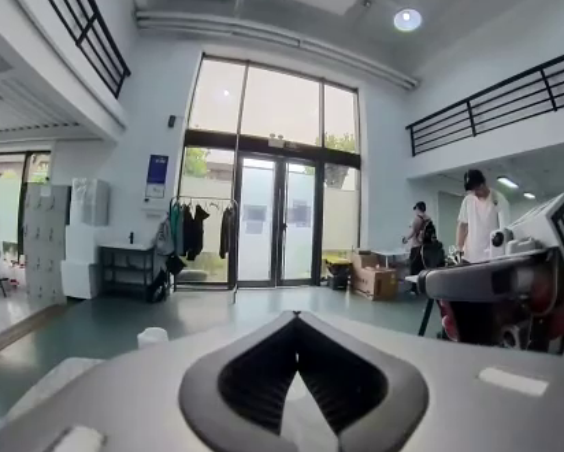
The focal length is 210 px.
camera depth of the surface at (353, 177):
4.1 metres.
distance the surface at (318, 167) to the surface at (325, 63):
2.3 metres.
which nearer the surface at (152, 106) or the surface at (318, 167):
The surface at (152, 106).
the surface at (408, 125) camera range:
4.1 metres.
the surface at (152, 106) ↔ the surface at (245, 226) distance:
2.6 metres.
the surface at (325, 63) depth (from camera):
3.6 metres.
